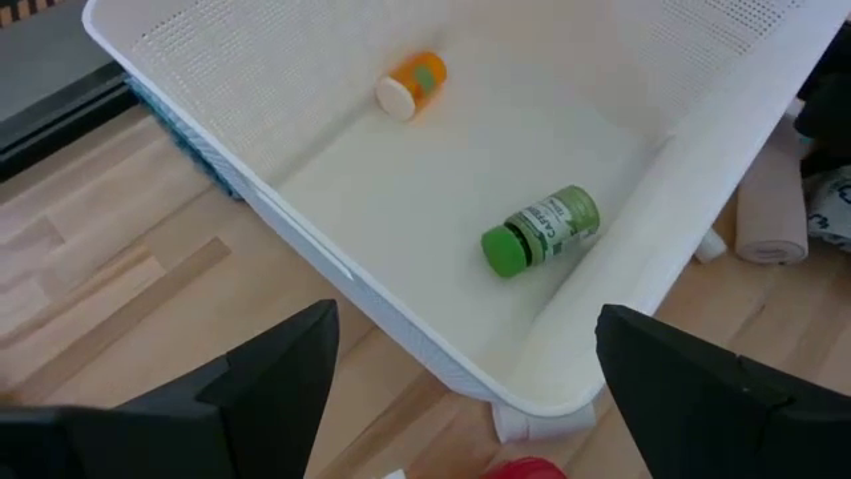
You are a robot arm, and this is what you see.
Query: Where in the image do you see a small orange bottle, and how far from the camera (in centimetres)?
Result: <408, 84>, 42.6 centimetres
